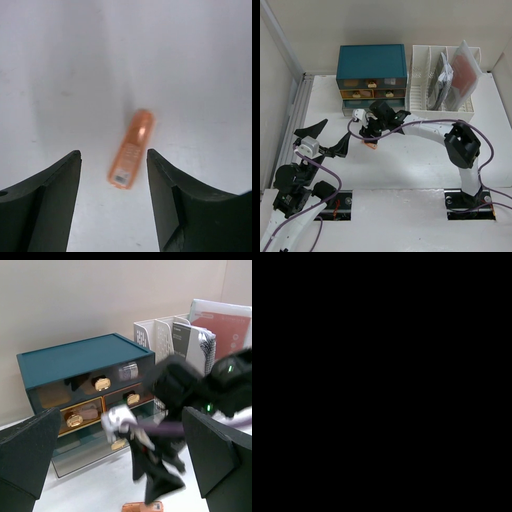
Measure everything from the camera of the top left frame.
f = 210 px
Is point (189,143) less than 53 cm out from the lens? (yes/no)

Yes.

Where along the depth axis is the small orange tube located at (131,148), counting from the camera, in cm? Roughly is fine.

21 cm.

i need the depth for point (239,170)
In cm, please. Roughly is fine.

22 cm.

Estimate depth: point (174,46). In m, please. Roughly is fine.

0.22 m.

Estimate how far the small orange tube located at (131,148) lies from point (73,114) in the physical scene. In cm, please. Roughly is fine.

8 cm.

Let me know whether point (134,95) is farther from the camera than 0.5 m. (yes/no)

No.

